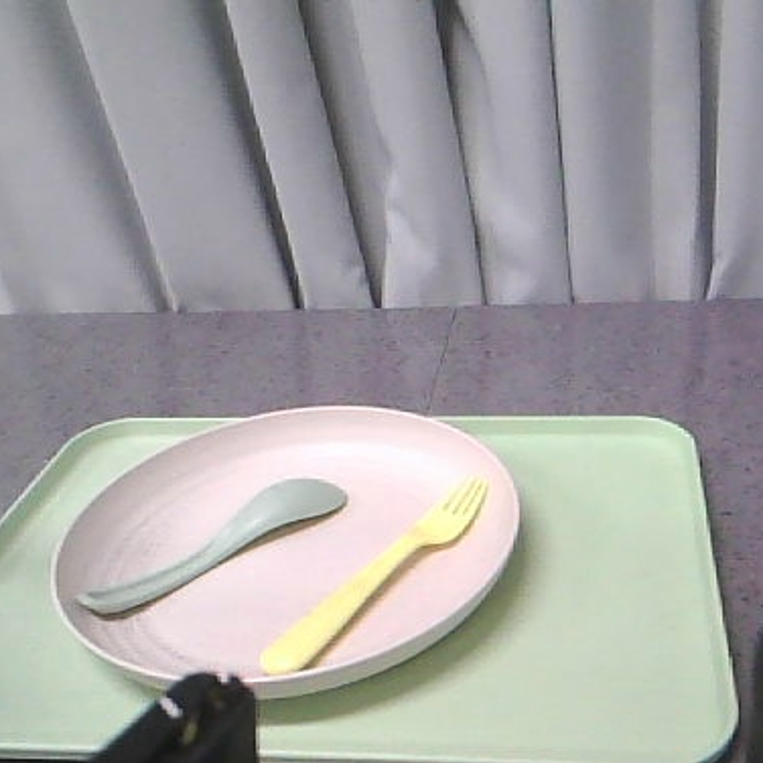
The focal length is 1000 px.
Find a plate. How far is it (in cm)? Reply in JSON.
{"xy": [396, 461], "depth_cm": 56.5}
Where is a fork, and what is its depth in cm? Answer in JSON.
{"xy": [443, 526], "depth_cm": 51.7}
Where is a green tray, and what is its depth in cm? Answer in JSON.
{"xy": [591, 670], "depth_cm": 43.3}
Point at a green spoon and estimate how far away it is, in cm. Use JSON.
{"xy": [289, 502], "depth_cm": 52.9}
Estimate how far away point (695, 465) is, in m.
0.547
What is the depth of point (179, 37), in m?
0.697
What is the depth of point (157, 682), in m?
0.416
